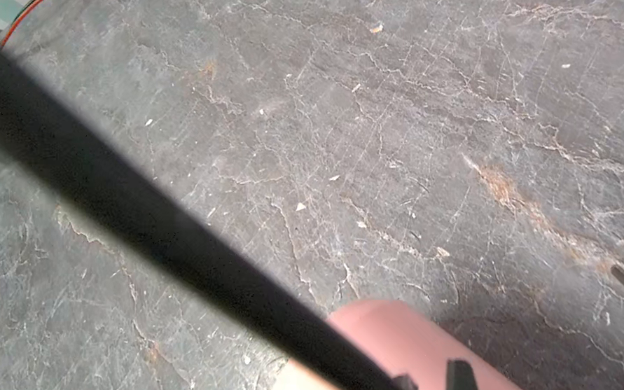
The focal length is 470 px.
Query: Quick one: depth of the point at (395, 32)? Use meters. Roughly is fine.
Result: Roughly 0.28 meters
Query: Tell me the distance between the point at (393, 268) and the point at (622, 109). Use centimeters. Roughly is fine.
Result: Roughly 13 centimeters
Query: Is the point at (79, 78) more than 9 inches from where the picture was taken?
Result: Yes
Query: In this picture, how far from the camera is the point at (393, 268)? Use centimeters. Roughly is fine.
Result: Roughly 23 centimeters
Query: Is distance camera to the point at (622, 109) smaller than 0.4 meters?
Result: Yes
